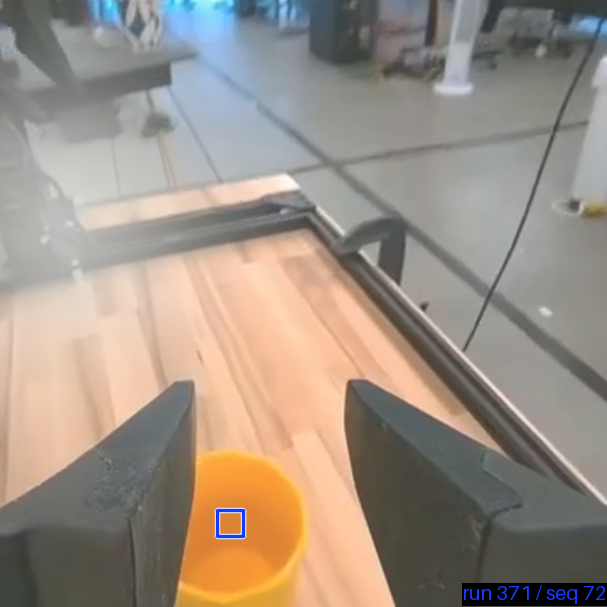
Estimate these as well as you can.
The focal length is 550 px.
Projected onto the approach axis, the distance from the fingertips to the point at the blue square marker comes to 18.1 cm.
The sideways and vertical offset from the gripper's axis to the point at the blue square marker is 0.8 cm left and 19.4 cm down.
